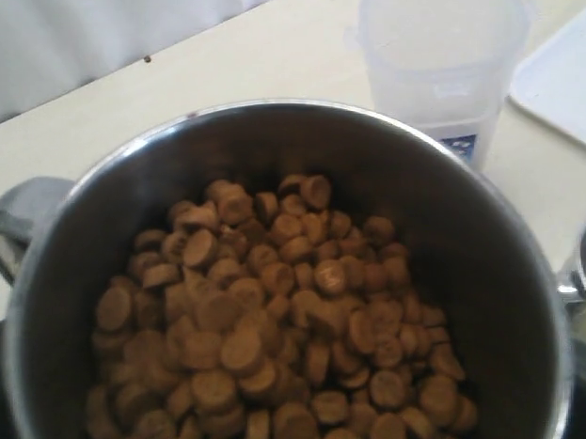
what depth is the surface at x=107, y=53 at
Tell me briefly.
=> It's about 0.490 meters away.
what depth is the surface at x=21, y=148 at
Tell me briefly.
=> It's about 0.500 meters away.
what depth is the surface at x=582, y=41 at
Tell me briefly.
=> It's about 0.397 meters away.
